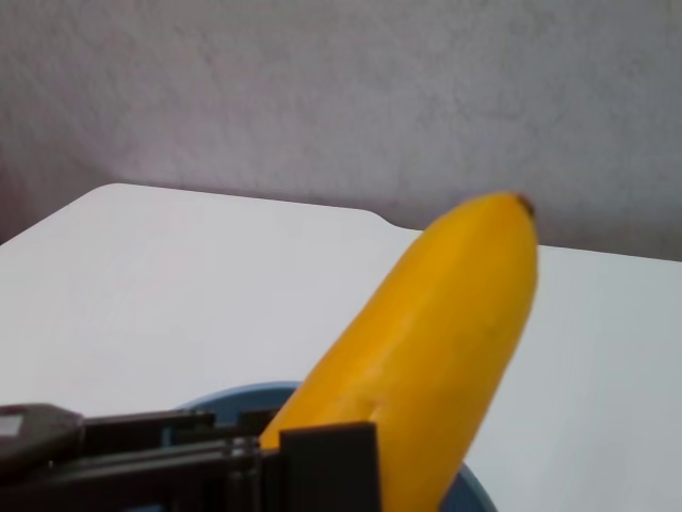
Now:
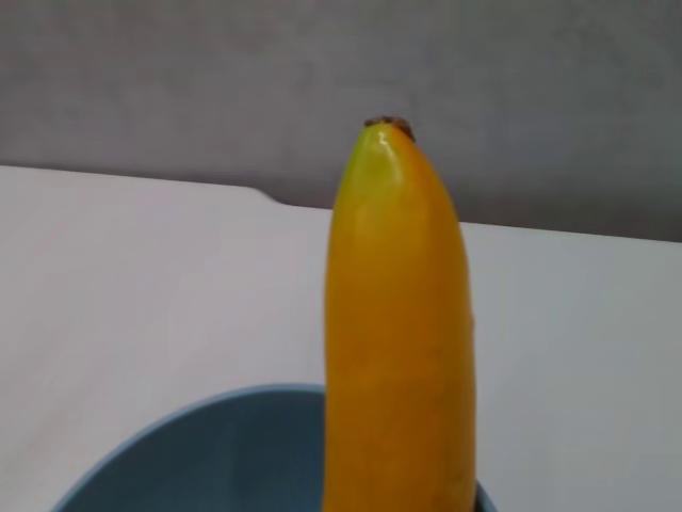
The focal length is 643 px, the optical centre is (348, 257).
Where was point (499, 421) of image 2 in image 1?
[628, 442]
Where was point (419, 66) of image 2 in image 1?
[545, 103]
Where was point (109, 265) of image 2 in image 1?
[251, 279]
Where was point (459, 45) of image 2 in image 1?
[587, 84]
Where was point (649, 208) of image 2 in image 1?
out of view
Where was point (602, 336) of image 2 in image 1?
out of view
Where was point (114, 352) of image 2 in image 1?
[264, 358]
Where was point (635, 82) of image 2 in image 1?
out of view
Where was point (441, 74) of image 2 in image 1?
[567, 110]
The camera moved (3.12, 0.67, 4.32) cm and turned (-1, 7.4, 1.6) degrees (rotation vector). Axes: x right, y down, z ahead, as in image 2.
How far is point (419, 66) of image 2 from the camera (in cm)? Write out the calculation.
Same point in image 1: (545, 103)
Lens distortion: small
With the camera's turn undone = (545, 103) rotated by (1, -7.4, -1.6) degrees = (453, 92)
Shift in x = 453 - 419 = 34 px
Pixels from centre = 453 - 348 = 105 px
Depth = (focal length * move right - pixels from centre * move ahead) / shift = (643 * 3.12 - 105 * 4.32) / 34 = (2006.16 - 453.6) / 34 = 1552.56 / 34 = 45.7 cm
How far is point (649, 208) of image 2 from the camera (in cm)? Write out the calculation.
Same point in image 1: out of view, so can't triangulate
Depth by eye ~ 45.9 cm
